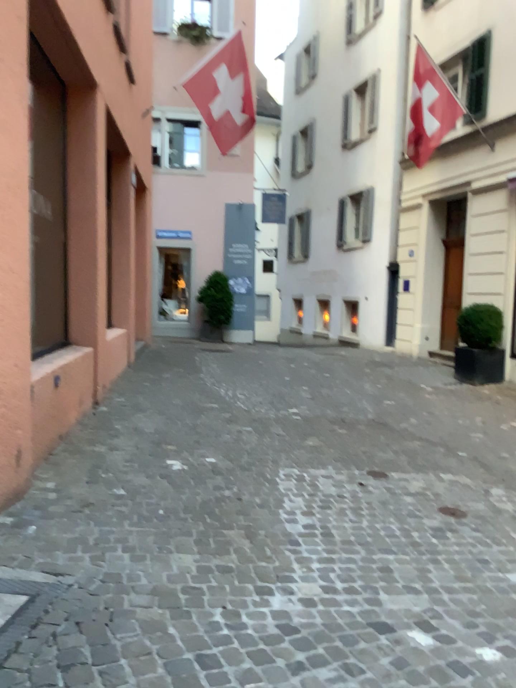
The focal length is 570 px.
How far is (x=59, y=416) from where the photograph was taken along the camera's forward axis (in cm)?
447

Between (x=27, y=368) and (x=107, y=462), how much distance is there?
1.18 meters

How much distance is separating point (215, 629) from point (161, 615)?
22 centimetres

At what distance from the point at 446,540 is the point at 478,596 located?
26.9 inches

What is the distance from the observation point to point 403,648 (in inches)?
88.7

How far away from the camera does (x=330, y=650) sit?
217 centimetres

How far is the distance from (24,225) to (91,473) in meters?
1.74

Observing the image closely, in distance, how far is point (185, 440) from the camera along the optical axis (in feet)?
16.4

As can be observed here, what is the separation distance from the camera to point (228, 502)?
12.0 ft

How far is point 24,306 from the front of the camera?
10.6ft

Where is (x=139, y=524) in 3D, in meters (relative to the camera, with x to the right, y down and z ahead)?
(-0.65, 1.05, 3.17)

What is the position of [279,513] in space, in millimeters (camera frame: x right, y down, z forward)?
(142, 1111, 3570)

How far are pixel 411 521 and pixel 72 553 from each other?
2.11 m

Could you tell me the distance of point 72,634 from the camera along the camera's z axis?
2.10 m

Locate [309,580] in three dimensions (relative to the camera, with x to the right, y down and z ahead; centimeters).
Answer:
(25, 117, 273)

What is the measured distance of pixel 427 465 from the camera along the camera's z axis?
4965mm

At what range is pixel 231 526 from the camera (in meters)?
3.28
